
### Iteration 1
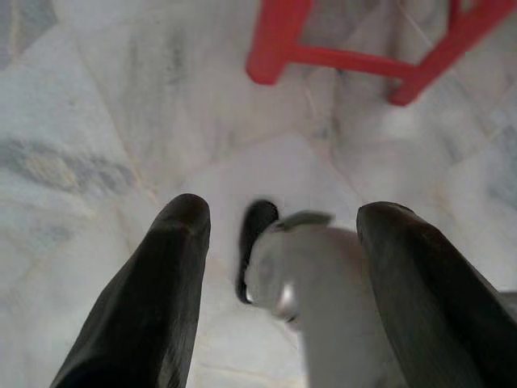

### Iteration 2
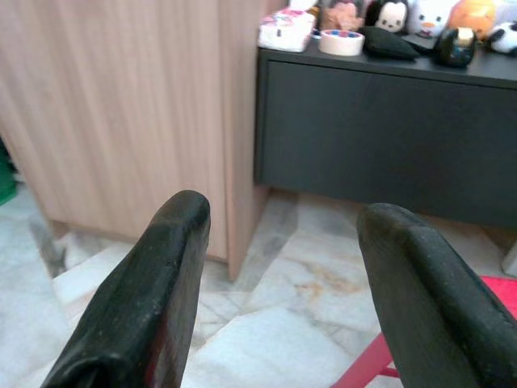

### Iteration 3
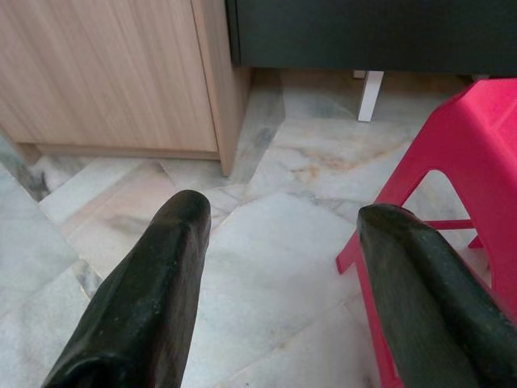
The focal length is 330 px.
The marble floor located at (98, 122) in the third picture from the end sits 62.6 cm from the camera.
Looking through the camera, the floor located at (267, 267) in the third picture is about 69.7 cm away.
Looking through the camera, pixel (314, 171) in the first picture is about 64.1 cm away.
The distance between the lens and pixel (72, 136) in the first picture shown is 62.5 cm.
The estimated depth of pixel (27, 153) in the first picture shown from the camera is 62.4 cm.
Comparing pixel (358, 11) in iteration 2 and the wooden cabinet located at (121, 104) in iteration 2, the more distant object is pixel (358, 11) in iteration 2.
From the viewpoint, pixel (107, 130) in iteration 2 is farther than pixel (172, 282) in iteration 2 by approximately 63.5 cm.
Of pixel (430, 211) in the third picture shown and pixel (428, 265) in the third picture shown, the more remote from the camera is pixel (430, 211) in the third picture shown.
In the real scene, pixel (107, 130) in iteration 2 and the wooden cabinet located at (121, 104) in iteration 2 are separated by 8.2 cm, point to point.
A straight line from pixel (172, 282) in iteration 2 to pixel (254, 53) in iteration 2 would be 69.5 cm long.
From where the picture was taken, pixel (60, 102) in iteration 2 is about 68.3 cm away.
